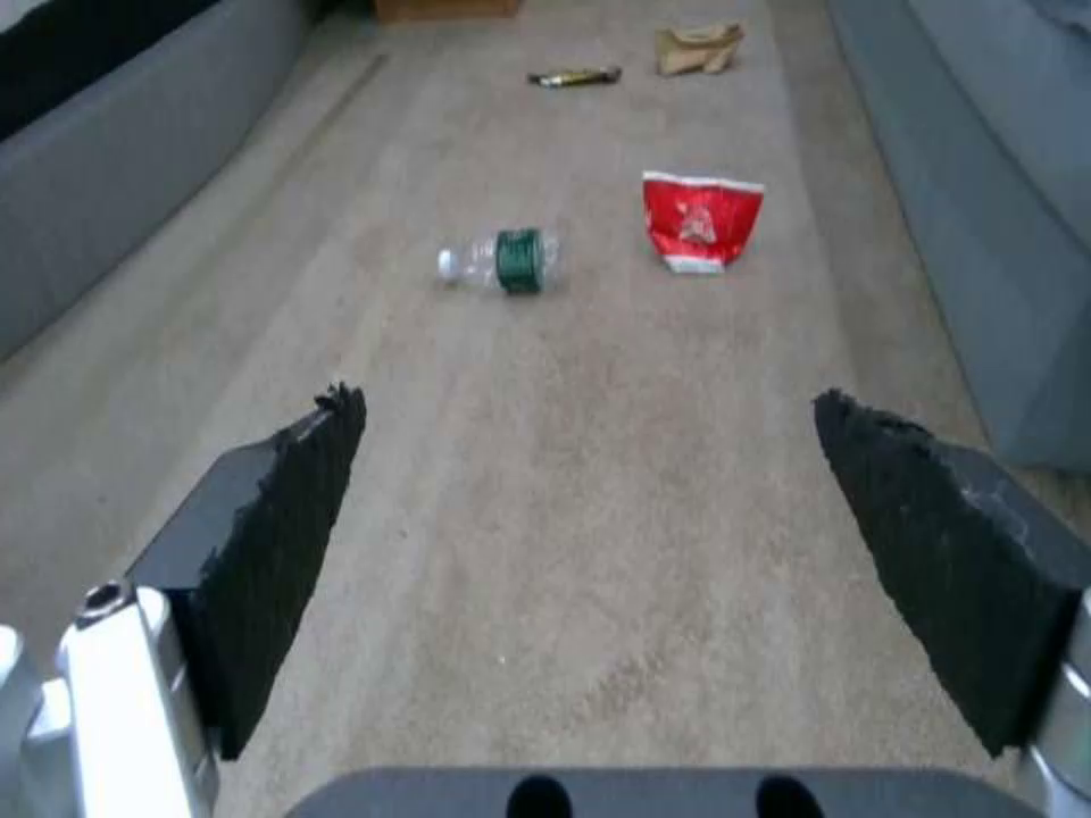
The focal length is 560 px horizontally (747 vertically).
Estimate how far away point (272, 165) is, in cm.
109.7
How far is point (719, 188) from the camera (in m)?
0.73
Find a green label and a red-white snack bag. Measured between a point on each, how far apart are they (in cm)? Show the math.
Green label: pixel (517, 245), depth ≈ 73.8 cm
Red-white snack bag: pixel (699, 217), depth ≈ 74.8 cm
Difference in the image plane ≈ 24.6 cm
Depth difference = 74.8 - 73.8 = 1.0 cm
Straight-line distance = √(difference in the image plane² + depth difference²) = √(24.6² + 1.0²) = 24.6 cm
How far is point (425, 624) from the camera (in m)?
0.50
